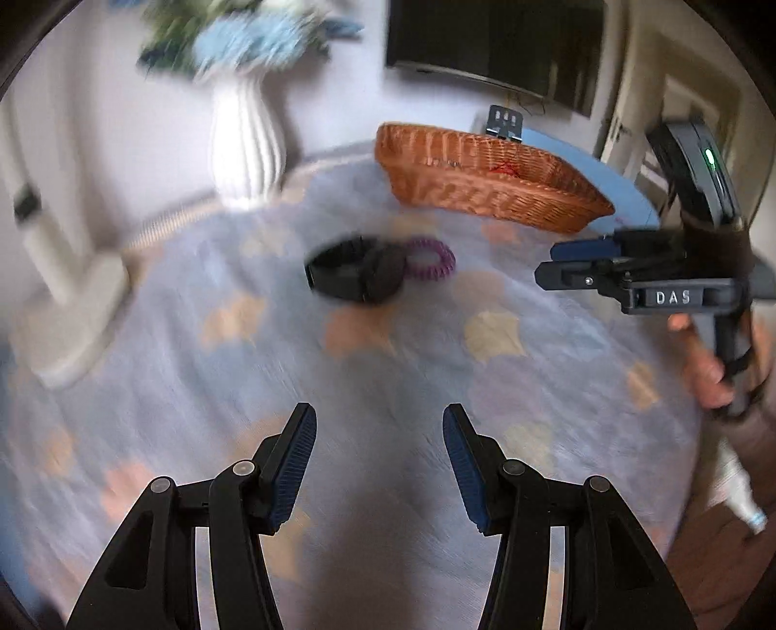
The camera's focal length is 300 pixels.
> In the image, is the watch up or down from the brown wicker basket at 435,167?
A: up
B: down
B
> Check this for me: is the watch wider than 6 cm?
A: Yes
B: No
A
